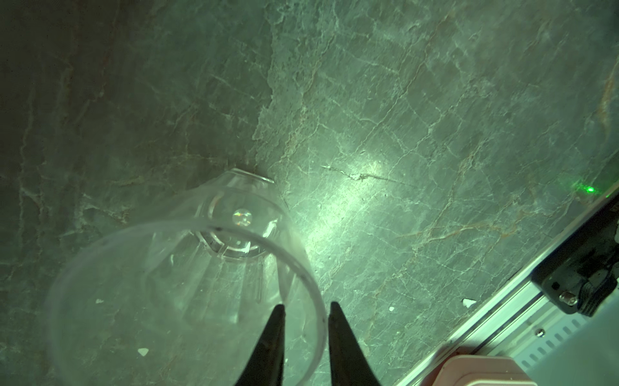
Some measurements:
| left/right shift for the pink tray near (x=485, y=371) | right by 172 millimeters |
